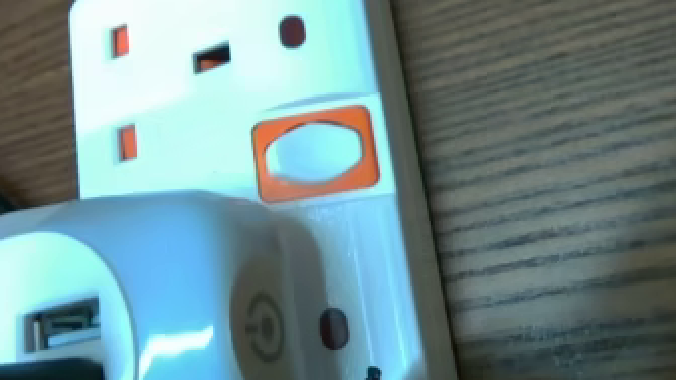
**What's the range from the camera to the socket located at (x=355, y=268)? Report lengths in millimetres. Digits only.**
113

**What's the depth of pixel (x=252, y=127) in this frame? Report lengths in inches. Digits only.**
4.8

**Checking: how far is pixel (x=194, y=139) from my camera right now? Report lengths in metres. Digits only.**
0.128

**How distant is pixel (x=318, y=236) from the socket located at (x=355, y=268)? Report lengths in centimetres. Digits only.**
0.8

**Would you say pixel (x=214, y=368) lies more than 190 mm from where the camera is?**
No.

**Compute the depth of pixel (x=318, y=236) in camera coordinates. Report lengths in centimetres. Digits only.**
11.5

